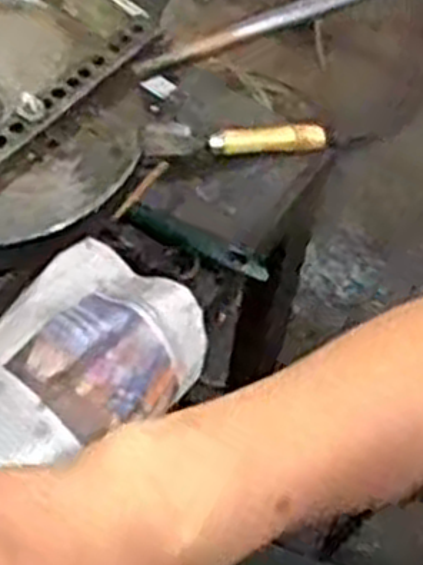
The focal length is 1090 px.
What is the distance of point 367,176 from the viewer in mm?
1713

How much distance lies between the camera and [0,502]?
293 mm

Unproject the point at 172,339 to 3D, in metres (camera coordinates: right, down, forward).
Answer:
(-0.025, 0.036, 0.691)

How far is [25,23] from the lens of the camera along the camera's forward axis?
64.8 centimetres

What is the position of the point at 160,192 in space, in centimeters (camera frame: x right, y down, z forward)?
(-3.6, -6.4, 76.6)

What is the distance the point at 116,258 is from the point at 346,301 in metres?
0.930

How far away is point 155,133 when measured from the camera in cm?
76.9

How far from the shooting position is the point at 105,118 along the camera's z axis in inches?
24.66

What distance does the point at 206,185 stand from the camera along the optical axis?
76.9cm

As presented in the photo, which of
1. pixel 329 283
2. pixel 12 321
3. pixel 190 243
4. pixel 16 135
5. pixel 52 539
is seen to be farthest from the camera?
pixel 329 283

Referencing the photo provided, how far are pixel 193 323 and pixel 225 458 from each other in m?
0.381

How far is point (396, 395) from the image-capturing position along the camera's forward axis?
0.360 meters

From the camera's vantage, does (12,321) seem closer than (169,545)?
No

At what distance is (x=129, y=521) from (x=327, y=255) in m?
1.326

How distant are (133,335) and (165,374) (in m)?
0.037

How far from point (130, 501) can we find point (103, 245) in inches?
16.31

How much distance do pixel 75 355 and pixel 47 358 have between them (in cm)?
1.6

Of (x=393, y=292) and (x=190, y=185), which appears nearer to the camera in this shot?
(x=190, y=185)

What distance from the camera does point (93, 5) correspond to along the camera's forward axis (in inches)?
33.65

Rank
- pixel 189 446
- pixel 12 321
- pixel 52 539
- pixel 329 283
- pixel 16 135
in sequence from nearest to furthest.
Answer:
pixel 52 539, pixel 189 446, pixel 16 135, pixel 12 321, pixel 329 283

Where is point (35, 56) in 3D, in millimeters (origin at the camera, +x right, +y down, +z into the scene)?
(-105, -134, 638)

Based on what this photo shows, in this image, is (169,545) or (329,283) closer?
(169,545)

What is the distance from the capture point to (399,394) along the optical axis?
36.0 centimetres
